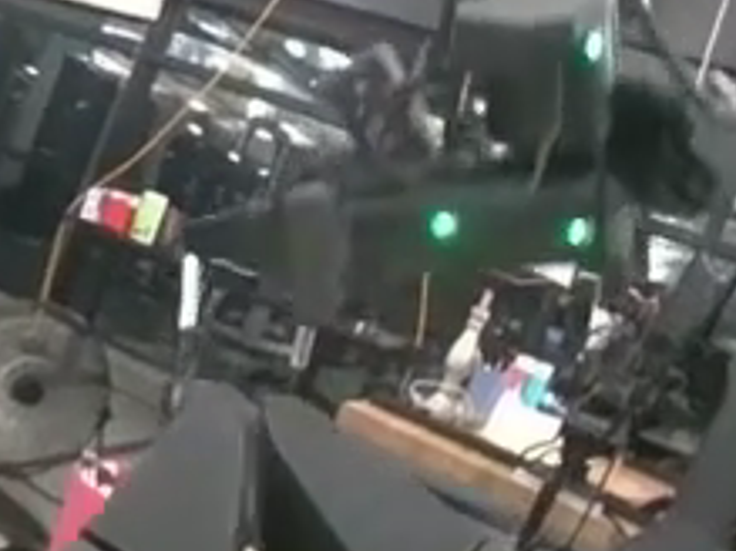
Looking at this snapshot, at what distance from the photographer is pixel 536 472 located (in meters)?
1.980

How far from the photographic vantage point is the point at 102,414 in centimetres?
338.3

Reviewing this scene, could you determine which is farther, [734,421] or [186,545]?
[734,421]

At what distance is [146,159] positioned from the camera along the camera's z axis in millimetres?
4905

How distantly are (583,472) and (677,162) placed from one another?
147.4 centimetres

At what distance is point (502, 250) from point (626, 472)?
179.7 centimetres

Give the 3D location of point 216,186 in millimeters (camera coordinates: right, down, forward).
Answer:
(-696, -405, 4908)

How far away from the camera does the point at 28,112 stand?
4.930 metres

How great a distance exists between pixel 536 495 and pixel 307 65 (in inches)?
132.02

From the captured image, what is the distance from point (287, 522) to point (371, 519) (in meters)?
0.012

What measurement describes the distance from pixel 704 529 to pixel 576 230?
0.294m

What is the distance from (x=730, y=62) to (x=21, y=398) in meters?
2.998

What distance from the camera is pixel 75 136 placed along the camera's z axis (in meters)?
4.900

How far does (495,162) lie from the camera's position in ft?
1.703

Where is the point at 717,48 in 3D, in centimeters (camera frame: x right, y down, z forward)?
(132.1, -88.3, 449.7)

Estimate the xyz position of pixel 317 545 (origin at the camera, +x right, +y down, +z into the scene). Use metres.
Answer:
(-0.004, 0.020, 0.081)

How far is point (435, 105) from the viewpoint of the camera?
516 mm

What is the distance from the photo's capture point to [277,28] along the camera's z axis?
4.960m

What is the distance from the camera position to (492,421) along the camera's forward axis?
7.739ft
